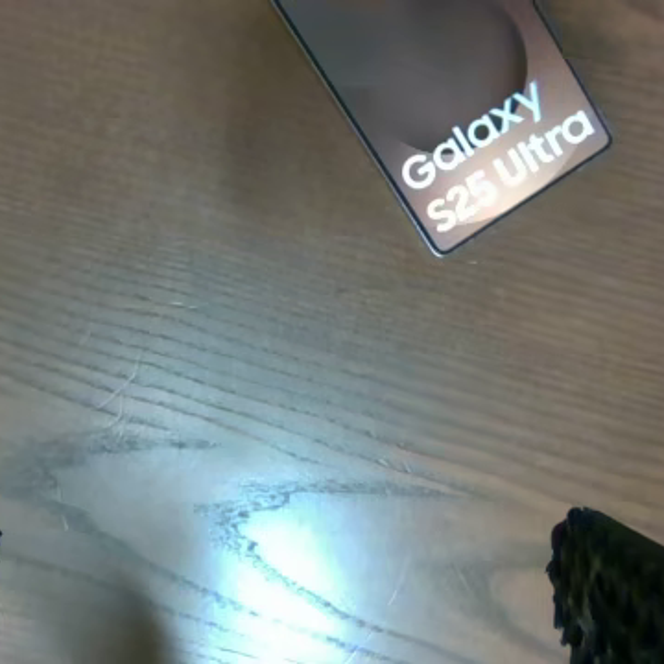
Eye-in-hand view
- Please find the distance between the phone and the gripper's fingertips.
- 7.5 inches
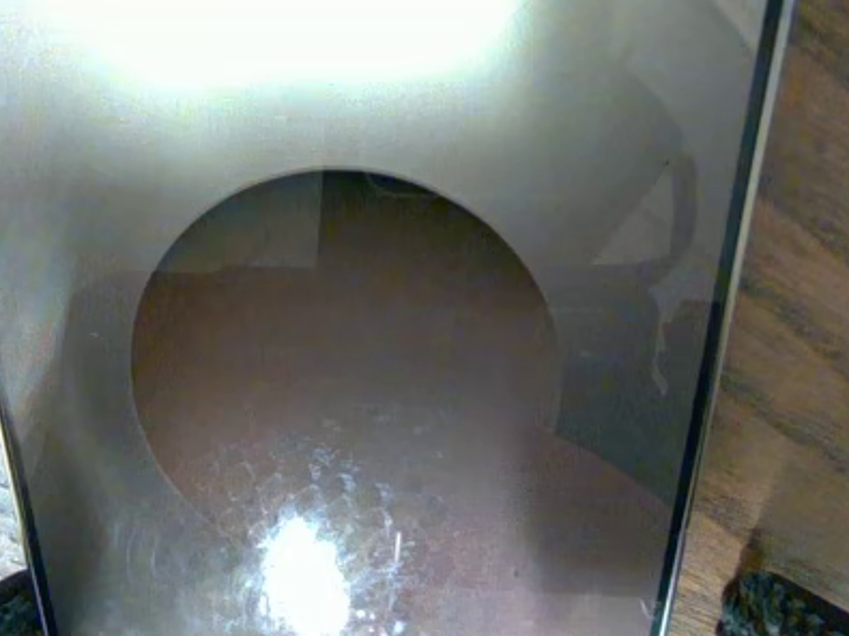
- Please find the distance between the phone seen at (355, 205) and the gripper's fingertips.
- 2.2 inches
